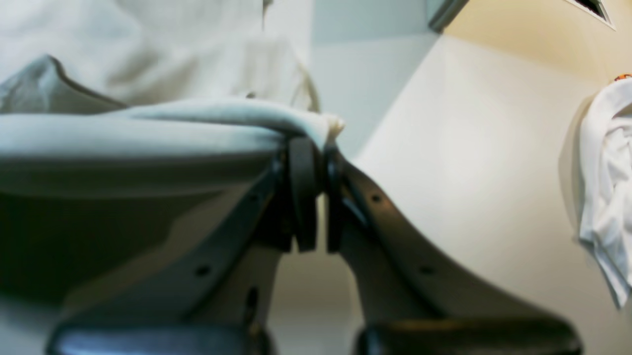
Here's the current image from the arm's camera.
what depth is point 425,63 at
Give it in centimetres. ~36.5 cm.
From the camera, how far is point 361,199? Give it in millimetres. ~82 mm.
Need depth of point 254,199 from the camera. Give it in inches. ~3.4 in.
